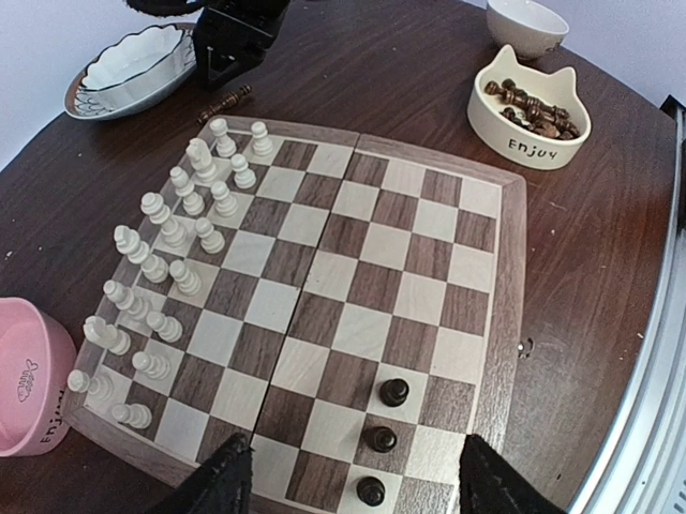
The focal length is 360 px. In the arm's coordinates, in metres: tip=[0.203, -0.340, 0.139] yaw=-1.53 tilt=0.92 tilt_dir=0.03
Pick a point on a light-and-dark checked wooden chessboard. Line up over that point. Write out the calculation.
Light-and-dark checked wooden chessboard: pixel (368, 268)
Spot straight below the gripper: (353, 451)
Offset right in the image ~ 0.009 m
Offset up in the image ~ 0.113 m
Image right, in the arm's axes = (cos(yaw), sin(yaw)) = (cos(-1.53), sin(-1.53)) = (0.041, -0.999)
Image up, in the arm's axes = (-sin(yaw), cos(yaw)) = (0.999, 0.041)
Move = offset right * image right + offset up * image up = 0.009 * (0.041, -0.999) + 0.113 * (0.999, 0.041) = (0.113, -0.004) m
Goal = tip + move = (0.203, -0.340) + (0.113, -0.004) = (0.316, -0.344) m
Distance to move = sqrt(0.113**2 + (-0.004)**2) = 0.113 m
Lined up already (within 0.02 m)? 0.113 >= 0.02, so no
